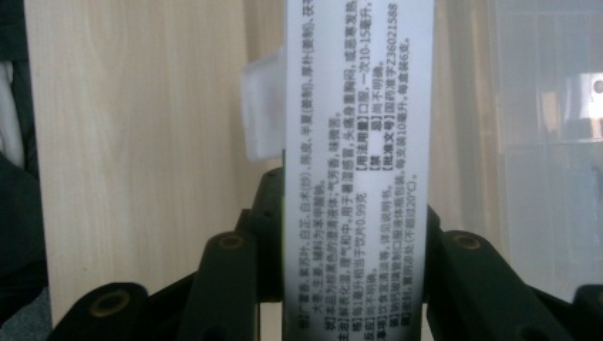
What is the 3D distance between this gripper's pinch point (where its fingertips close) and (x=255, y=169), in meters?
0.175

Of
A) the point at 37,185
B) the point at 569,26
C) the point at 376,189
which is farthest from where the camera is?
the point at 37,185

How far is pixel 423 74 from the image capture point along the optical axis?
0.063m

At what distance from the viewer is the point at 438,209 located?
30.3cm

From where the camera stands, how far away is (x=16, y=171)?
32.8 cm

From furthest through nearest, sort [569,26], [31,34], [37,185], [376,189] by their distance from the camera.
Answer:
[37,185] > [569,26] > [31,34] > [376,189]

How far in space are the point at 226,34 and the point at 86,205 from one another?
0.192m

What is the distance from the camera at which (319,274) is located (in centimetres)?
6.8

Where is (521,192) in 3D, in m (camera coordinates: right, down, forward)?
(0.224, 0.023, 0.312)

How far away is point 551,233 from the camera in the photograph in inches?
12.54

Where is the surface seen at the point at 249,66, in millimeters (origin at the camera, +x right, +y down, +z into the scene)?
(-36, -73, 217)

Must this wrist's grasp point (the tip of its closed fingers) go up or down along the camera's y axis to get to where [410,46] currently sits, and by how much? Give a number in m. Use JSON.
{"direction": "up", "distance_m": 0.032}

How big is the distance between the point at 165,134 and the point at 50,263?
14.7cm

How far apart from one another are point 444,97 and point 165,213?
0.926 ft

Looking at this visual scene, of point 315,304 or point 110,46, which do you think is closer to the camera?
point 315,304

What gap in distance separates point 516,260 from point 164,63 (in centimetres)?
39.2

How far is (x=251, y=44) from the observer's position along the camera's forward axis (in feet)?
0.905

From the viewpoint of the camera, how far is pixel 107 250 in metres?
0.267

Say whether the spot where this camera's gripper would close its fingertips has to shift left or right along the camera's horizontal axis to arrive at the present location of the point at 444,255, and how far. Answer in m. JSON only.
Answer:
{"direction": "right", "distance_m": 0.023}

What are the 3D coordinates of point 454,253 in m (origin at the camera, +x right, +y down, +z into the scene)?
(0.034, 0.018, 0.067)

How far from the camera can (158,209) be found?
10.68 inches

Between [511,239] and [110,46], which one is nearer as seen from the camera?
[110,46]

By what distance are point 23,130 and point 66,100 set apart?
0.141 metres

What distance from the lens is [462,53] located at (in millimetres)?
299

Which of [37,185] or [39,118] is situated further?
[37,185]

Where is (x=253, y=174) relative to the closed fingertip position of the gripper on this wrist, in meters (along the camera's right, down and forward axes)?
(-0.051, -0.003, 0.168)
